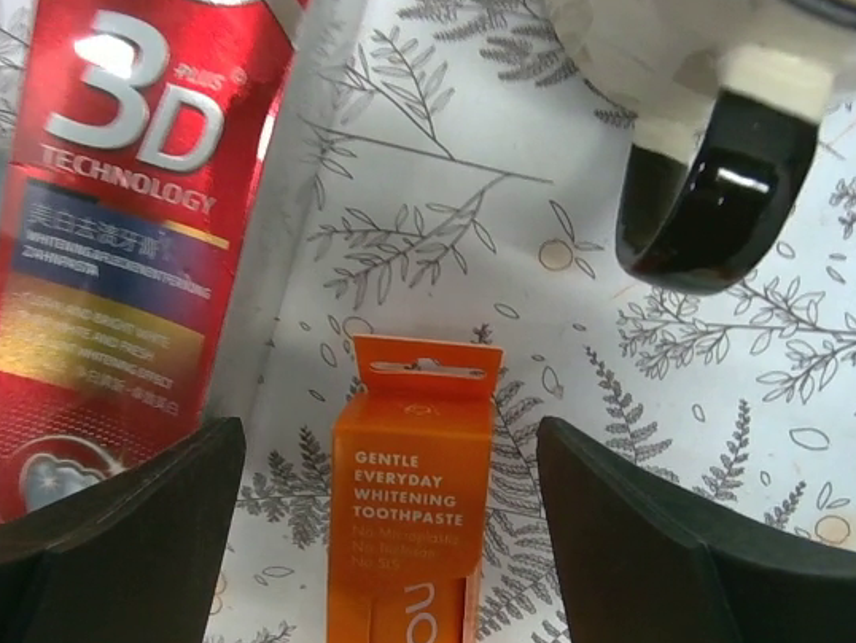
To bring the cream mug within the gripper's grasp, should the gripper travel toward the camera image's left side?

No.

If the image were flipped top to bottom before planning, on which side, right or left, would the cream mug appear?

Right.

